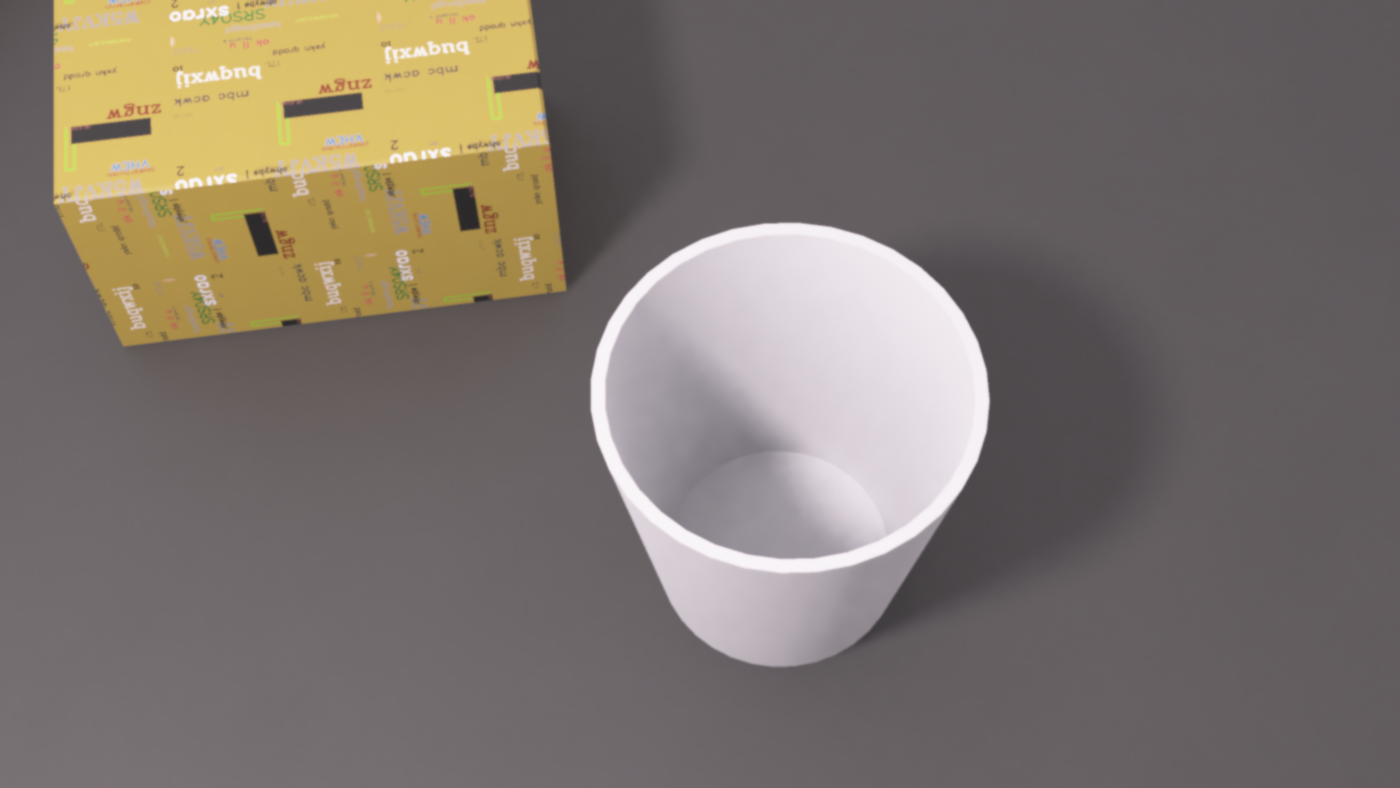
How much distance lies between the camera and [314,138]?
1.743 ft

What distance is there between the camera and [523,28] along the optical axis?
547mm

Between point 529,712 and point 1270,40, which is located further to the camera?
point 1270,40

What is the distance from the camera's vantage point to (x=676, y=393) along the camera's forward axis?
0.526m

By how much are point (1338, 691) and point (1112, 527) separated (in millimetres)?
69

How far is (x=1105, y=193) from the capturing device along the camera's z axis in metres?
0.608

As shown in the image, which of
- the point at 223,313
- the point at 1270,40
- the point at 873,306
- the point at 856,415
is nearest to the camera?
the point at 873,306

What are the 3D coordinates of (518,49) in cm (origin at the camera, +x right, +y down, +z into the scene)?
(-4.6, -8.8, 54.4)

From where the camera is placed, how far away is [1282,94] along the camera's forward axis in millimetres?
624

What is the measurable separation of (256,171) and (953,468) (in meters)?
0.187

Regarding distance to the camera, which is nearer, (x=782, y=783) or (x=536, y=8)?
(x=782, y=783)

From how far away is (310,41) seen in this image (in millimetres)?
546

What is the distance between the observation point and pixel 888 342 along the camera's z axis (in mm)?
513

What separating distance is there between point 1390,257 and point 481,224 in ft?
0.830

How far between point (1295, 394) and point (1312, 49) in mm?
118

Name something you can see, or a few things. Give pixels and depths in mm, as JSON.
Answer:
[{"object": "cup", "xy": [787, 431], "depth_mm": 558}]

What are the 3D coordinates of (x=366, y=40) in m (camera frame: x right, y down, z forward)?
(-0.085, -0.090, 0.546)

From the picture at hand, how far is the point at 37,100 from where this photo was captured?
62.6 centimetres
